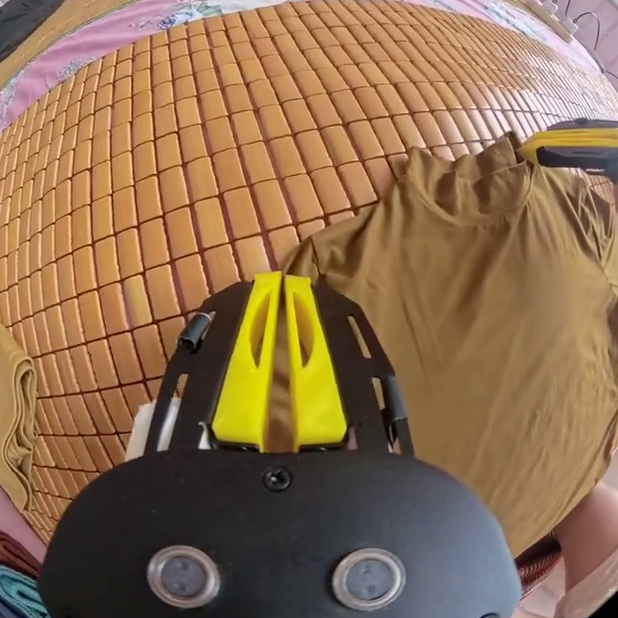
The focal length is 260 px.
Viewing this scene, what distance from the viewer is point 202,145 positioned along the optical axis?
0.190 metres

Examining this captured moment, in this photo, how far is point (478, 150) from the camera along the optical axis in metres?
0.222

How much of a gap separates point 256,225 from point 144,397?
0.172 m

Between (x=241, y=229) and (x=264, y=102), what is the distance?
5.26 inches

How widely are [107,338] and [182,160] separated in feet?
0.559

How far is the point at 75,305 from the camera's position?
17.7 centimetres

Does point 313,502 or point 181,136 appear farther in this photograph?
point 181,136

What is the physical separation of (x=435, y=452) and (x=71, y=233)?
0.418 m

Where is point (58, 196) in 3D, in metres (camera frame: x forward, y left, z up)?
(0.172, 0.258, 0.107)

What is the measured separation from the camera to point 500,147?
0.709ft

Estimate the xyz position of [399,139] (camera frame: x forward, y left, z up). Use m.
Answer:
(0.209, -0.092, 0.160)

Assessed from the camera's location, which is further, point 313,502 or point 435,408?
point 435,408

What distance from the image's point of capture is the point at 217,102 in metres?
0.190

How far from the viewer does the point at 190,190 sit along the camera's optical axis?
189mm

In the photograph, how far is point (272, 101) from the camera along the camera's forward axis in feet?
0.643

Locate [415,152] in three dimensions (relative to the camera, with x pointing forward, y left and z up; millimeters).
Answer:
(207, -105, 144)

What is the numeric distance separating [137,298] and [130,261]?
0.107 ft

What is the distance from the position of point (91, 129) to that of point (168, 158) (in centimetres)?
12.5

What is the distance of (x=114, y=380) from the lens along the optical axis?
0.182 m

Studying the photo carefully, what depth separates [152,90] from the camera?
0.602ft

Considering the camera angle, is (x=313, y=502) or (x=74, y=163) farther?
(x=74, y=163)
